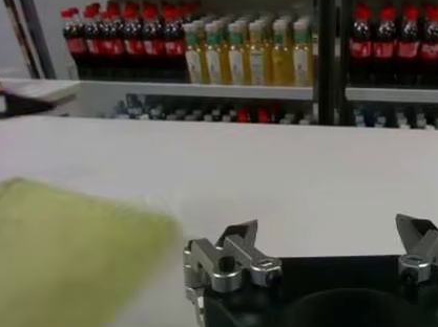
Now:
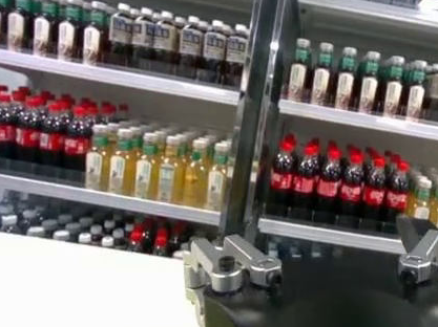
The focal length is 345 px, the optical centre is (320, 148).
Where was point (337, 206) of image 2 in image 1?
[419, 66]
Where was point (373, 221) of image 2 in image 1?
out of view
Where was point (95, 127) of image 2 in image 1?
[184, 27]
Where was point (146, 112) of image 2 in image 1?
[218, 4]
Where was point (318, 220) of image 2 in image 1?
[401, 82]
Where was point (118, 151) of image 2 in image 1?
[209, 46]
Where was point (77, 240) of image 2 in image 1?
hidden
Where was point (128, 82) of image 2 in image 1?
out of view
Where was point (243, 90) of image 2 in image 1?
out of view
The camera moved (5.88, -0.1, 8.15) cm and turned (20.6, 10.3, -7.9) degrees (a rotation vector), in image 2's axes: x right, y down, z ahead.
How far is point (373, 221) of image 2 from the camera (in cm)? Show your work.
Match in image 1: out of view, so can't triangulate
Depth by eye: about 104.9 cm
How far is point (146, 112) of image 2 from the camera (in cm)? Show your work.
Match in image 1: (218, 4)
Lens distortion: small
Without the rotation = (218, 4) rotated by (-20.6, -10.3, 7.9) degrees = (171, 115)
Disparity in x = 171 - 146 = 25 px
Pixels from centre = 171 - 320 = -149 px
Depth = (focal length * move right - pixels from centre * move ahead) / disparity = (345 * 5.88 - (-149) * 8.15) / 25 = (2028.6 - (-1214.35)) / 25 = 3242.95 / 25 = 129.7 cm
